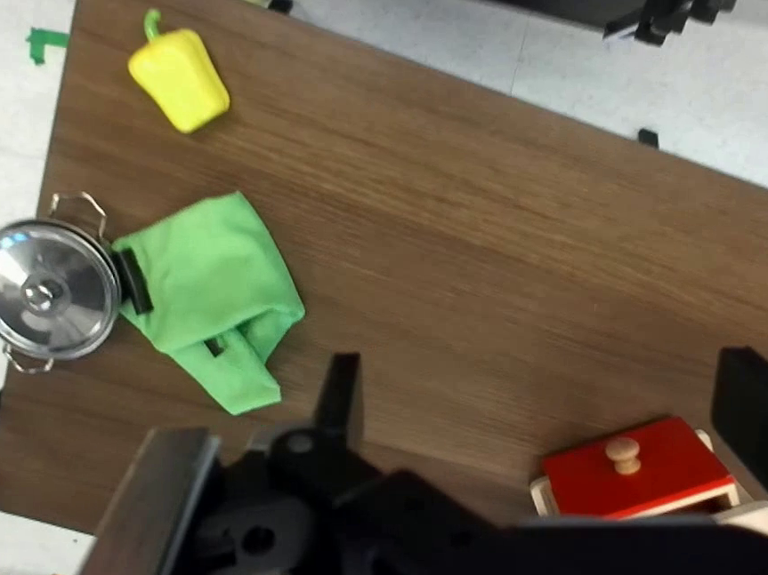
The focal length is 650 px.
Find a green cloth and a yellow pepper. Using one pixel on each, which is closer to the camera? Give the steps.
Green cloth: pixel (219, 276), depth ≈ 47.6 cm
Yellow pepper: pixel (181, 80), depth ≈ 43.3 cm
Compare the depths: 43.3 < 47.6
Answer: yellow pepper
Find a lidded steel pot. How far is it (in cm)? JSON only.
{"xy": [46, 291], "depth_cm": 46.7}
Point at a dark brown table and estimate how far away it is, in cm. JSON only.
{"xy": [502, 250], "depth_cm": 48.5}
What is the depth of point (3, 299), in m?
0.466
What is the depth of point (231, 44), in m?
0.449
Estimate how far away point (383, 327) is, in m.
0.500
